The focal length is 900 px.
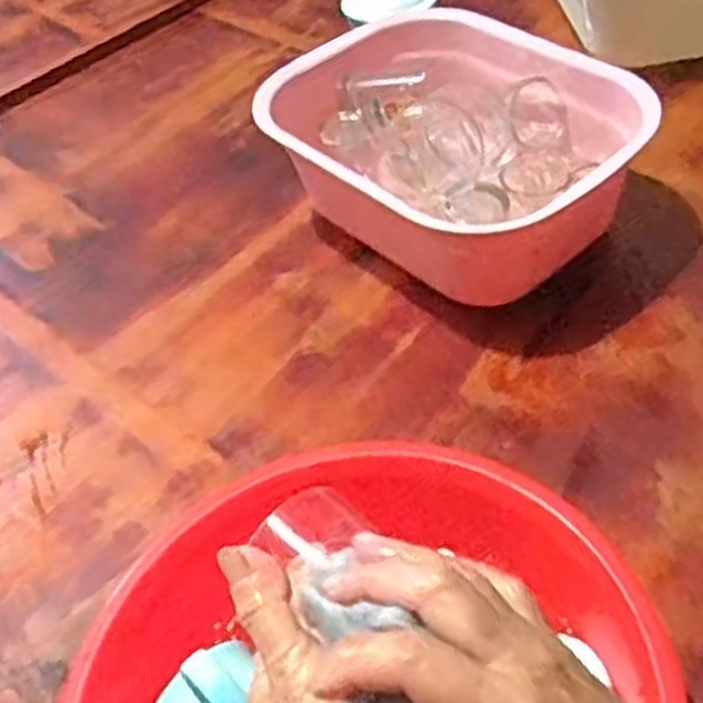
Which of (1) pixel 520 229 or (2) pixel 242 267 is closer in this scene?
(1) pixel 520 229

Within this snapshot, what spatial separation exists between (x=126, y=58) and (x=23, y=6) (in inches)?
7.06

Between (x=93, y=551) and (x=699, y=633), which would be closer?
(x=699, y=633)

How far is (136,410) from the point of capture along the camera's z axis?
669mm

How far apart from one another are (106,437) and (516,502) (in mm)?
322

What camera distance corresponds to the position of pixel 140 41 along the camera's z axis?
108.2 centimetres

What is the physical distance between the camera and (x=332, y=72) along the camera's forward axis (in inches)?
29.29

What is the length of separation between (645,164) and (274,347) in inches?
14.34

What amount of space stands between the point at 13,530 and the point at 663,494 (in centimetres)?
42.3

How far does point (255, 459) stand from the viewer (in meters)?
0.622

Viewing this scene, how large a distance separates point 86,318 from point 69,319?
14 mm

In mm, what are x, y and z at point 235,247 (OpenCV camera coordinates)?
(-100, -91, 785)

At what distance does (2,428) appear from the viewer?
2.225 ft

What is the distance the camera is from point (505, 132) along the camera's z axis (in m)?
0.719

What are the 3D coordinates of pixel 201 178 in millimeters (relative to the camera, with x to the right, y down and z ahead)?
(-143, -165, 855)

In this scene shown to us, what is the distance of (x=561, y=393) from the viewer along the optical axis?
24.51 inches

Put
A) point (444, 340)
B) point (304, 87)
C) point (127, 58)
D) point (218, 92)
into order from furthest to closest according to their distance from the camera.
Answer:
point (127, 58), point (218, 92), point (304, 87), point (444, 340)

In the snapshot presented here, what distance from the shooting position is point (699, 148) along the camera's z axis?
0.765m

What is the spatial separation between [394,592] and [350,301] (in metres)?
0.403

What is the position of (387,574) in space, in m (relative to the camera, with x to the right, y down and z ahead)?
(0.013, 0.082, 0.334)

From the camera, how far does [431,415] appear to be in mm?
624

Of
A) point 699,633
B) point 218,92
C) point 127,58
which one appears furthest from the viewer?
point 127,58
